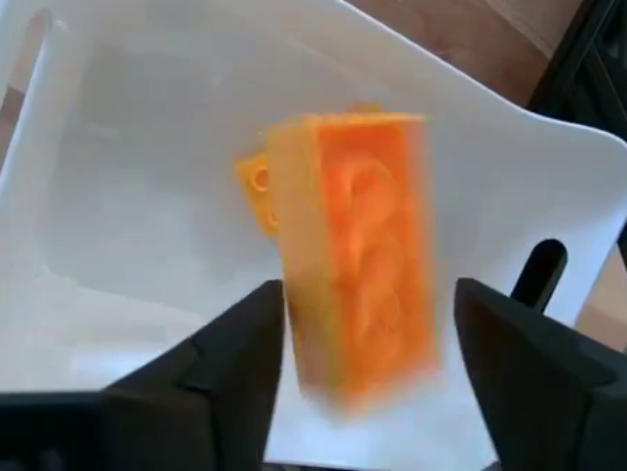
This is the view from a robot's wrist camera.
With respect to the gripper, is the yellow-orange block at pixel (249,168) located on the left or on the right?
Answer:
left
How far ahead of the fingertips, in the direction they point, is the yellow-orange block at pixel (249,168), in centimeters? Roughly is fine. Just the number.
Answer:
9
